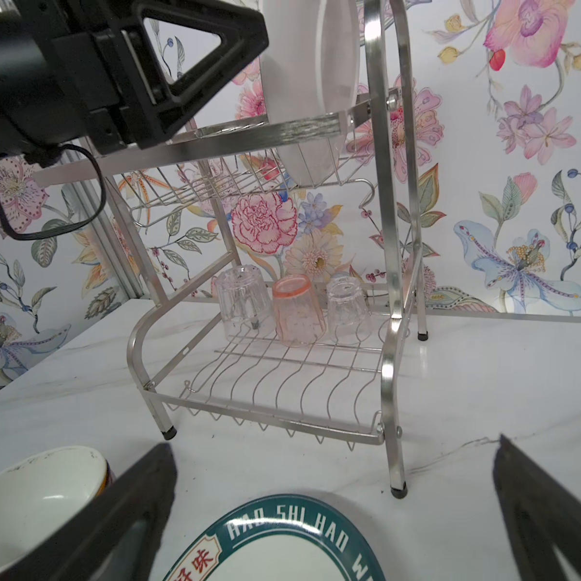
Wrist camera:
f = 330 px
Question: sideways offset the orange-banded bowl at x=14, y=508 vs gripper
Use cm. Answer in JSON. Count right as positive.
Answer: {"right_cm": -29.5}

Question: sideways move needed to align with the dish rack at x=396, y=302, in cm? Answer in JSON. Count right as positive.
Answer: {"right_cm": 6.5}

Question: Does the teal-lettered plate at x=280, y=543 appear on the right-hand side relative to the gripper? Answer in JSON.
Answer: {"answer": false}

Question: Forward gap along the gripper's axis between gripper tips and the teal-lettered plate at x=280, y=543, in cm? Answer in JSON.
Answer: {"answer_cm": 9.8}

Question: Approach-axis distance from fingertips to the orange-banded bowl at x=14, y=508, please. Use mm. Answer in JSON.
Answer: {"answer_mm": 122}

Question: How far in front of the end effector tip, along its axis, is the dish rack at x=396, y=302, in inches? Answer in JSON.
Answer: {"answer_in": 7.9}

